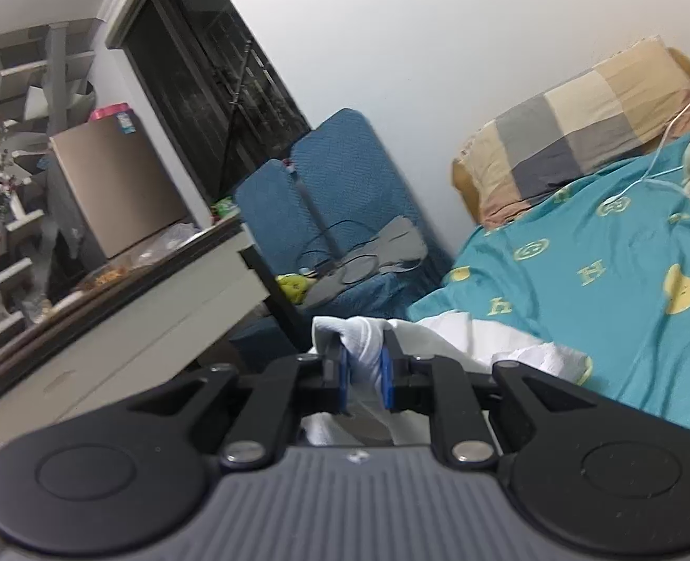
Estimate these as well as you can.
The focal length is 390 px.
> Could you estimate how far the spot at <534, 206> is from the camera?
0.83m
> Guess how far the spot at <137, 150> is from the lens.
1.88m
> Need the closer of the spot at <681, 310> and the spot at <99, 8> to the camera.
the spot at <681, 310>
> Checking: how far is the spot at <271, 350> from my camera right now?
1.34m
